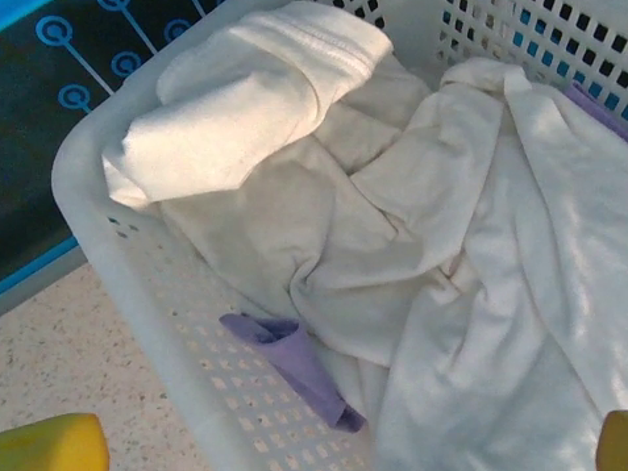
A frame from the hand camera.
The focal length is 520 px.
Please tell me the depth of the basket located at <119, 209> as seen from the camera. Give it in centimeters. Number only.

25.5

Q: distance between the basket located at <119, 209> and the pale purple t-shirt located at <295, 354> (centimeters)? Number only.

11.0

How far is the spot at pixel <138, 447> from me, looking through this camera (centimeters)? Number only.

30.8

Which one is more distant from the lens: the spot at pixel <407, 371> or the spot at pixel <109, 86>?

spot at pixel <109, 86>

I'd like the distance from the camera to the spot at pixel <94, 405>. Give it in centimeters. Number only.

32.7

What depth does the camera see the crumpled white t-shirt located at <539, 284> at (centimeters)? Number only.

22.0

